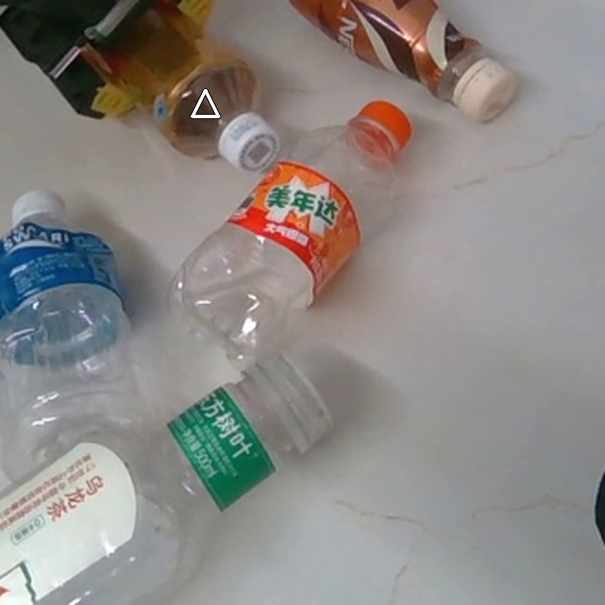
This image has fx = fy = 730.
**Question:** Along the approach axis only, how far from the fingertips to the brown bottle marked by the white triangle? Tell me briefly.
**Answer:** Something like 311 millimeters.

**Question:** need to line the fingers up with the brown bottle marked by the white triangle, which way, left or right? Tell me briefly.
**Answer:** Confirmed: left.

